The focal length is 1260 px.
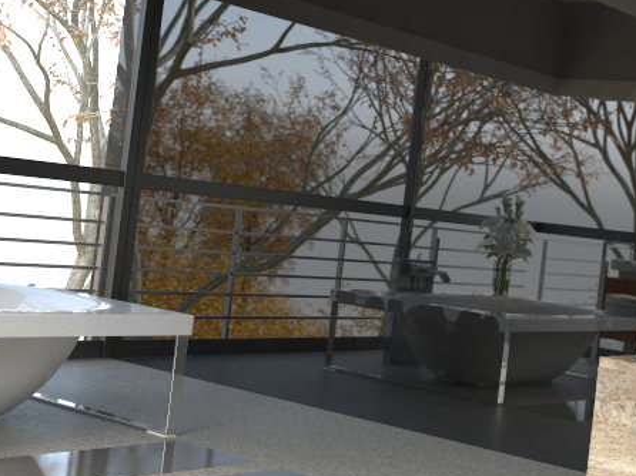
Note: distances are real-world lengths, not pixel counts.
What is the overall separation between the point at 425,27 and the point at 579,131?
3.42 ft

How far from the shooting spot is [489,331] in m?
5.77

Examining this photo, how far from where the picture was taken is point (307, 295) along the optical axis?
654cm

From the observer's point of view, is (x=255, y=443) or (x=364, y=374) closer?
(x=255, y=443)

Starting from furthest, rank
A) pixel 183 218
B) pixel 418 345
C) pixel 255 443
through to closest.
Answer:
pixel 183 218
pixel 418 345
pixel 255 443

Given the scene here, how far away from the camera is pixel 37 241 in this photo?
10.8 metres

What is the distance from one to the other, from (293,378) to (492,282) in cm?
132

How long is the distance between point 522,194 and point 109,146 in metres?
6.68

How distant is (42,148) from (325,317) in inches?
130

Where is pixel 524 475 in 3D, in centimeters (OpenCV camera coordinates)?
(85, 99, 523)

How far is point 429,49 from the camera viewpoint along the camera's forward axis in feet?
20.0

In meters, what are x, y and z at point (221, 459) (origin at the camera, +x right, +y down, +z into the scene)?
(-0.36, 0.85, 5.00)

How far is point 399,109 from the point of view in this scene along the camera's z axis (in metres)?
6.20

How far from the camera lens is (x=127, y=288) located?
24.5 ft

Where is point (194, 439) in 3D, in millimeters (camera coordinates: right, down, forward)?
(-499, 828, 5347)

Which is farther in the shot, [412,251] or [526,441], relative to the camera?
[412,251]

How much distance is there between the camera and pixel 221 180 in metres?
7.00

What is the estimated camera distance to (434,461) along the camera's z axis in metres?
5.36

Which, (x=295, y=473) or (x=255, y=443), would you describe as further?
(x=255, y=443)

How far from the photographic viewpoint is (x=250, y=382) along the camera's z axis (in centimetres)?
677

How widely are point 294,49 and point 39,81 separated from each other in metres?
2.81

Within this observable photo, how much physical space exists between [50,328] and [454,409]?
1.97 m

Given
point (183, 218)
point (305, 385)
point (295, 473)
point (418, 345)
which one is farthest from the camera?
point (183, 218)
